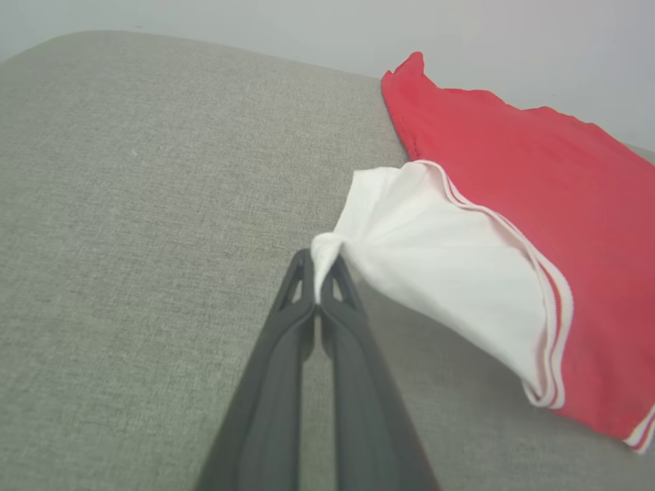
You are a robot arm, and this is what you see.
Input: Estimate how far the surface at <535, 38> lies from the surface at <185, 323> in the physical scene. Report lengths in centimetres. Tell me briefly.
Output: As the crow flies, the surface at <185, 323> to the surface at <535, 38> is 66.6 centimeters.
Input: Estimate how far the surface at <98, 397> lies from the surface at <652, 472> in the physical scene. Report lengths in centimetres. Tell me briefly.
Output: As the crow flies, the surface at <652, 472> to the surface at <98, 397> is 27.2 centimeters.
Input: Estimate how far the surface at <424, 402> lies from the surface at <542, 457> in the physical scene. Report lengths in centimetres. Tell me briefly.
Output: As the crow flies, the surface at <542, 457> to the surface at <424, 402> is 6.3 centimeters.
